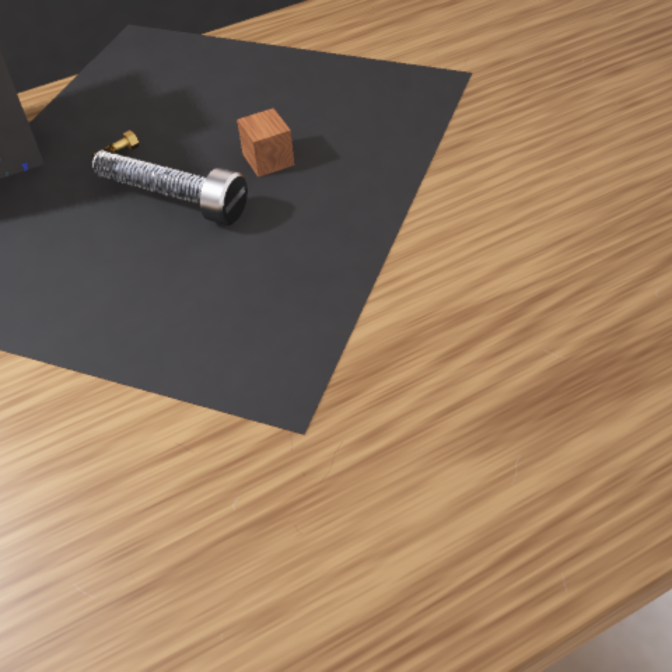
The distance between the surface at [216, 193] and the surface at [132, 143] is 131 millimetres.
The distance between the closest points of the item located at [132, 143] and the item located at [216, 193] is 20 millimetres.
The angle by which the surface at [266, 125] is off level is 0°.
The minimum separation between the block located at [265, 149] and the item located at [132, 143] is 85 millimetres.
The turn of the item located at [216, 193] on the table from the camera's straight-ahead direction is 61°.
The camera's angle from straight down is 41°.
